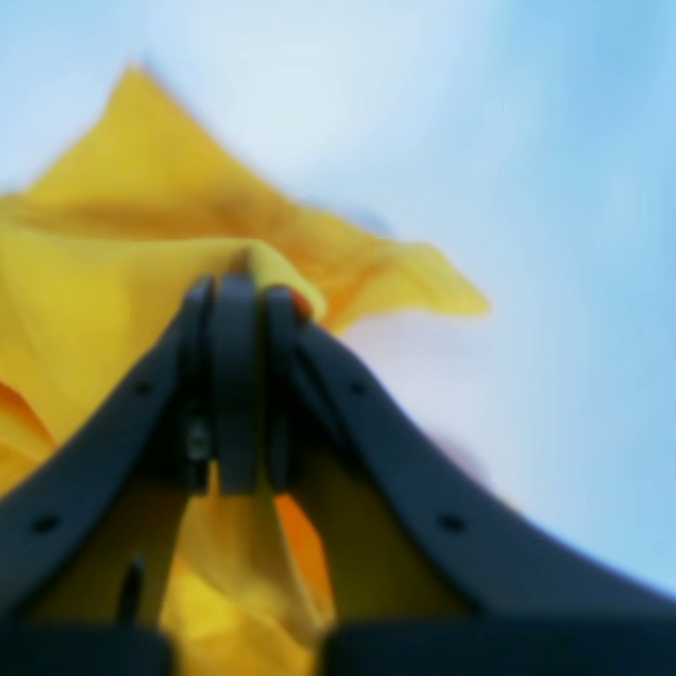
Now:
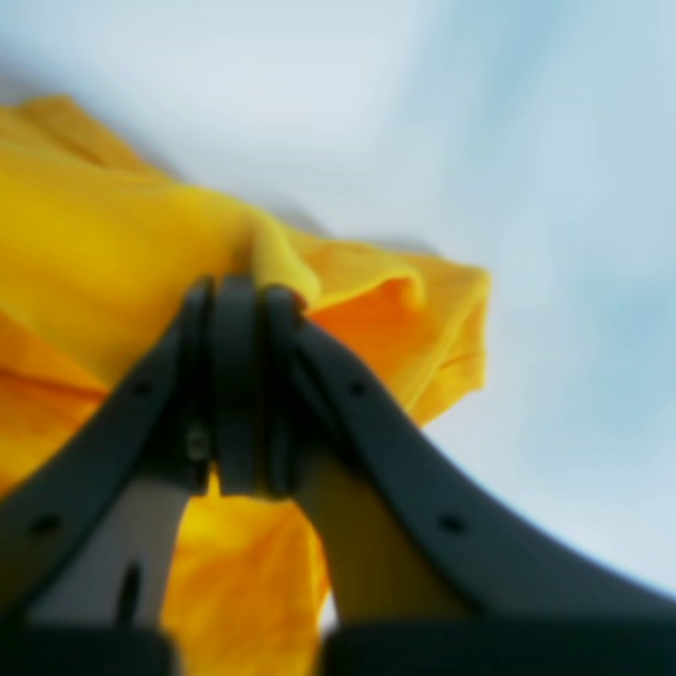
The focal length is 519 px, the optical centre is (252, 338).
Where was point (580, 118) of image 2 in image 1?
[669, 313]
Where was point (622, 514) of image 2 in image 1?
out of view
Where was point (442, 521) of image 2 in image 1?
on the gripper
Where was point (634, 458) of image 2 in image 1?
out of view
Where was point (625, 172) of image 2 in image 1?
out of view
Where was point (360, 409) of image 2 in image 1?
on the gripper
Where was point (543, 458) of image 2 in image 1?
out of view
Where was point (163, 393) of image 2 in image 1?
on the gripper
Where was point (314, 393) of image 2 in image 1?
on the gripper
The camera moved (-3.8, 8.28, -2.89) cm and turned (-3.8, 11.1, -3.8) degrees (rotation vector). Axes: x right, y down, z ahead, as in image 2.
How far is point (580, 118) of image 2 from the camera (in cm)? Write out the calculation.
Same point in image 1: (669, 313)
Lens distortion: small
Without the rotation = (669, 313) rotated by (3.8, -11.1, 3.8) degrees = (527, 305)
Shift in y = 305 - 118 = 187 px
Pixels from centre = 305 - 338 = -33 px
Depth = (focal length · move down - pixels from centre · move ahead) / shift = (519 · 8.28 - (-33) · (-2.89)) / 187 = (4297.32 - 95.37) / 187 = 4201.95 / 187 = 22.5 cm
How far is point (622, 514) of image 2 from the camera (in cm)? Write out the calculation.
Same point in image 1: out of view, so can't triangulate
Estimated depth ≈ 21.3 cm
